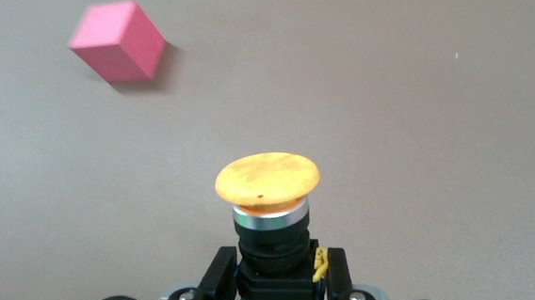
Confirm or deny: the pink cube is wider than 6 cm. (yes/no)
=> Yes.
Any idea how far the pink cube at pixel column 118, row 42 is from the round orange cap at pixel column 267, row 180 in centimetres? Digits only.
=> 30.3
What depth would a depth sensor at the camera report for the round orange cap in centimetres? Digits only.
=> 12.8
